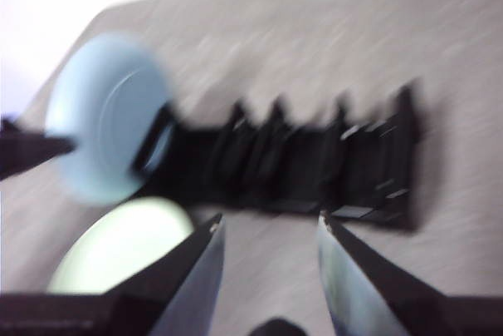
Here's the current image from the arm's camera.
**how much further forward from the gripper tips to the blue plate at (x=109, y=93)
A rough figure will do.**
Ignoring sideways offset, the blue plate at (x=109, y=93) is ahead of the fingertips along the approach axis by 0.26m.

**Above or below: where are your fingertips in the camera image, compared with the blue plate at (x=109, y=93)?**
The fingertips appear below the blue plate at (x=109, y=93) in the camera image.

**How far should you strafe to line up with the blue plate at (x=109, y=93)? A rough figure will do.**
To line the gripper up with the blue plate at (x=109, y=93), it needs to move 0.16m to the left.

